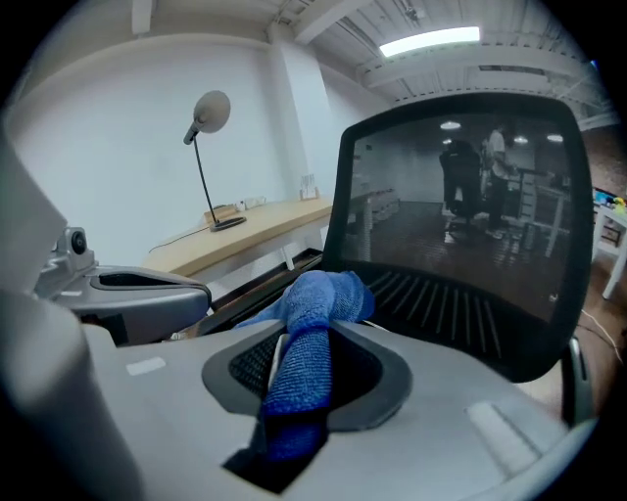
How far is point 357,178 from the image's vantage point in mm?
300

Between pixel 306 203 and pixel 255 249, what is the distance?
38.0 cm

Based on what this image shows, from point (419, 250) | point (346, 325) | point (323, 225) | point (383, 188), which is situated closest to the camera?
point (346, 325)

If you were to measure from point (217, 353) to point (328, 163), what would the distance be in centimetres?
167.3

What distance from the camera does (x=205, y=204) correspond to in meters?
1.000

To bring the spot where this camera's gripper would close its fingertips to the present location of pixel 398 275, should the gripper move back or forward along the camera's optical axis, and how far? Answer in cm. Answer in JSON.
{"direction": "forward", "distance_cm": 14.7}

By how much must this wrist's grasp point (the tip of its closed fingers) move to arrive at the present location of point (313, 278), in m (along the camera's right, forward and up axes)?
(0.008, 0.012, 0.027)

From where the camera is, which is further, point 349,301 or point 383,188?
point 383,188

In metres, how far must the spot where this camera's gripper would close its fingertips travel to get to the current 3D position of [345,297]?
0.036

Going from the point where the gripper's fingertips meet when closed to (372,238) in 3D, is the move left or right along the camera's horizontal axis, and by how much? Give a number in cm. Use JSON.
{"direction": "right", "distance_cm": 12.9}

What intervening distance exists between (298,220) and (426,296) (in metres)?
0.344

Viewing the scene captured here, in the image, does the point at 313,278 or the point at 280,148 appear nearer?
the point at 313,278

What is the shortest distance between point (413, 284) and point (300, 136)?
4.810ft

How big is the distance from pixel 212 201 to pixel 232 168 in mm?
326

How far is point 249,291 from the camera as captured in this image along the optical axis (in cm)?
137.1

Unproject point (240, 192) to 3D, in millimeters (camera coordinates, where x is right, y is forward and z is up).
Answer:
(-616, 1170, 472)

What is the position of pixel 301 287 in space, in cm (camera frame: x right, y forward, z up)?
(-0.8, 11.1, -3.1)

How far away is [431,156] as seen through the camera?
0.186 meters

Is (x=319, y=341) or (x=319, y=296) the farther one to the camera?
(x=319, y=296)

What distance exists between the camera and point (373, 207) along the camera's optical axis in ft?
0.907

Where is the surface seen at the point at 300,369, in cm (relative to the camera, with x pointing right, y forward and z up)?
(-0.6, 6.6, -6.6)

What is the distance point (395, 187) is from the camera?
0.242 metres

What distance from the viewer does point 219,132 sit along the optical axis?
92.8 cm

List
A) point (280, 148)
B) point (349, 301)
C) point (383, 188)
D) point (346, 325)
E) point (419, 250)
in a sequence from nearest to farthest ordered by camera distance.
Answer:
point (346, 325), point (349, 301), point (419, 250), point (383, 188), point (280, 148)

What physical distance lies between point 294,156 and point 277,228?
1.268 m

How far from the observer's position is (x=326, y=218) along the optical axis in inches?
19.92

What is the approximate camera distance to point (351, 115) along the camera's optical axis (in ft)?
6.146
